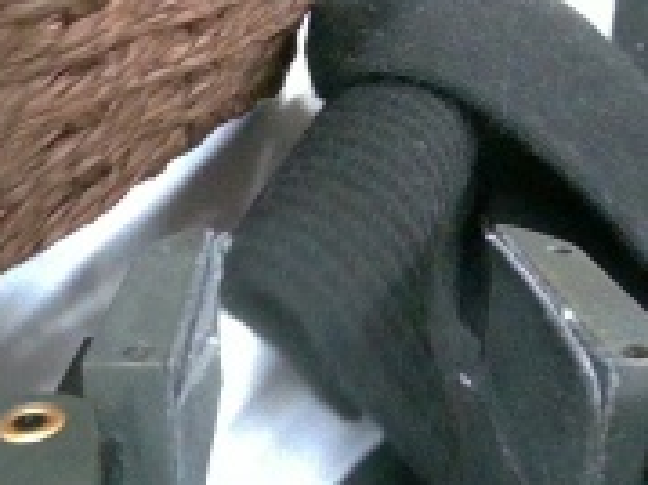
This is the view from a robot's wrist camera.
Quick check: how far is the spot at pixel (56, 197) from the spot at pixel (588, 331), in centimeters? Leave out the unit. 8.8
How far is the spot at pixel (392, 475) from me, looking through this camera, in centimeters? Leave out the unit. 12.8
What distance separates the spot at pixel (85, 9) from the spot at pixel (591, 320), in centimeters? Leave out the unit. 7.6
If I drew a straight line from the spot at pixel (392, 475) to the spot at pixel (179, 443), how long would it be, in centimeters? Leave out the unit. 6.7
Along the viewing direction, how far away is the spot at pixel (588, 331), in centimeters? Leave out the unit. 7.6
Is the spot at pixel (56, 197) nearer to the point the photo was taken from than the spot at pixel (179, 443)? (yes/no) No.
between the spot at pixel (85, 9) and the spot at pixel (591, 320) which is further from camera spot at pixel (85, 9)
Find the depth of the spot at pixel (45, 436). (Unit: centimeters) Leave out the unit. 6.6
